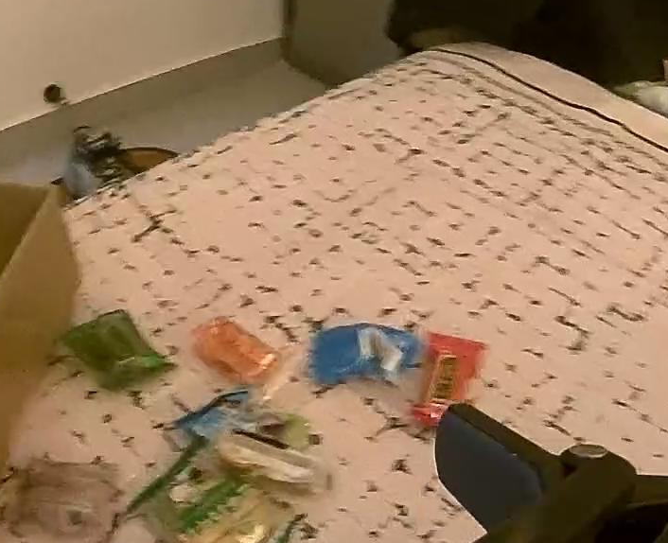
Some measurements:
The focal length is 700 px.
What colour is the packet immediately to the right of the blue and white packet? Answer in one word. Red
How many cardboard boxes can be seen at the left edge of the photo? There is one cardboard box at the left edge.
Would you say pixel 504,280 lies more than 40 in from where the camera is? no
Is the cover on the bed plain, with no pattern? No, the cover has a pattern of dark marks all over it.
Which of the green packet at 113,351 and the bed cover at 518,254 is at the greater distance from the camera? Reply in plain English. The more distant is the bed cover.
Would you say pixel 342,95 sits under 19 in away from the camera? no
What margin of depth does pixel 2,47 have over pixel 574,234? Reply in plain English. by 29.7 in
